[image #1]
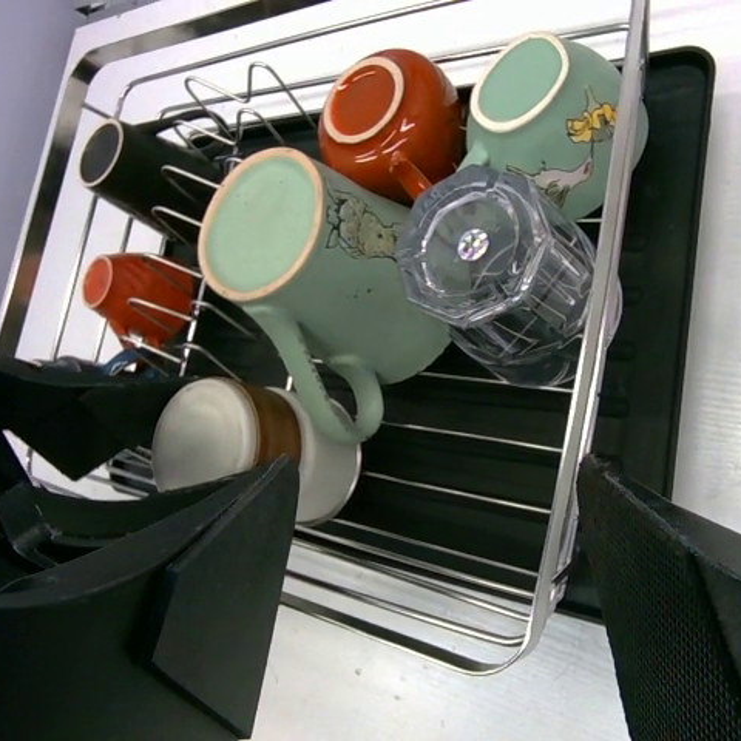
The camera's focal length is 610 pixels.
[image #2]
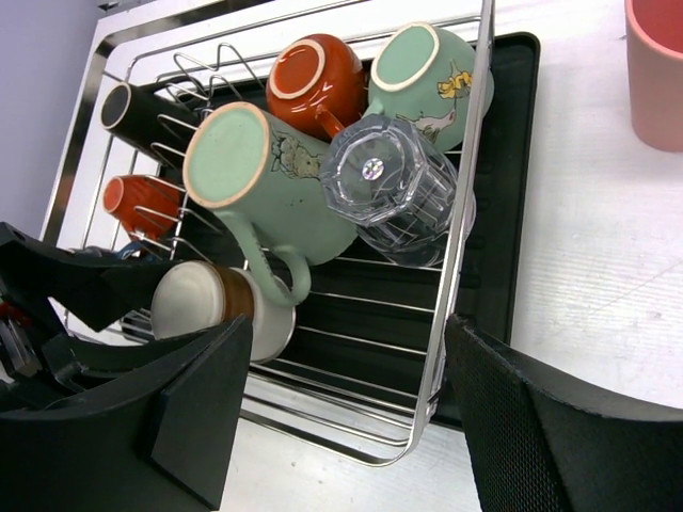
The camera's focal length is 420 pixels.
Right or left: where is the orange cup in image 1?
Left.
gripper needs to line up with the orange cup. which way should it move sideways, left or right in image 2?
Left.
